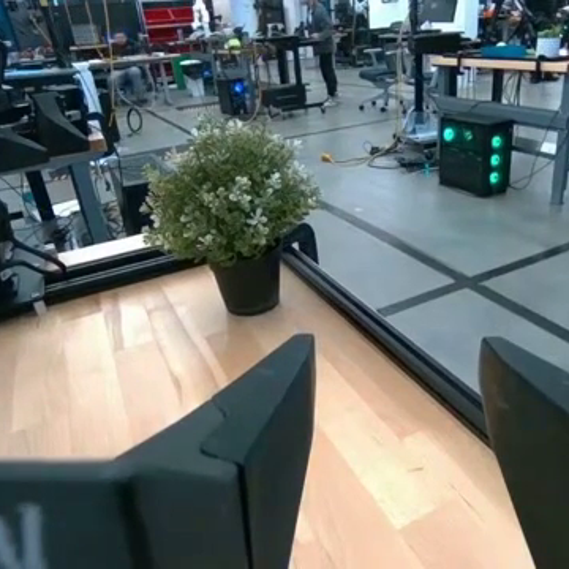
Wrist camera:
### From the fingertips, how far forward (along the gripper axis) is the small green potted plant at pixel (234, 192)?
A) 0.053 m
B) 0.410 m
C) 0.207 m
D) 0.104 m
B

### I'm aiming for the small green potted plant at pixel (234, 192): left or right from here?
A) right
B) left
B

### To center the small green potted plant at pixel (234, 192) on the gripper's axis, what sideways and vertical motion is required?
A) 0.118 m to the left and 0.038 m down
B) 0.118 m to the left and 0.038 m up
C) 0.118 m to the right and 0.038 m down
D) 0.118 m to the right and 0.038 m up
A

